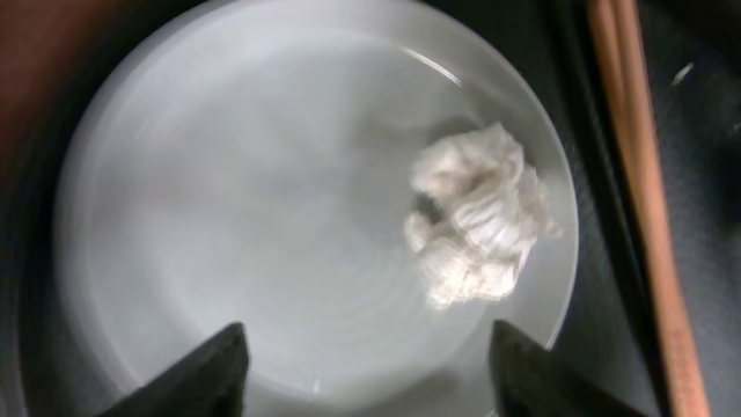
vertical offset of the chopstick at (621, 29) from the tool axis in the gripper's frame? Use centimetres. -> It's 7.1 cm up.
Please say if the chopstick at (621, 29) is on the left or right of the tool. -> Hmm, right.
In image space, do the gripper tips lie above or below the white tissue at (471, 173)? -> The gripper tips appear below the white tissue at (471, 173) in the picture.
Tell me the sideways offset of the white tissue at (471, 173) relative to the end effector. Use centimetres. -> Should be 4.2 cm right.
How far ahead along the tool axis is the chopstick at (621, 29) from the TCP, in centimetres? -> 8.4 cm ahead.
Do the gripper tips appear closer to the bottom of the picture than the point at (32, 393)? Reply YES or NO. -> NO.
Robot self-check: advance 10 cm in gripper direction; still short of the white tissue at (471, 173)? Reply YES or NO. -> NO
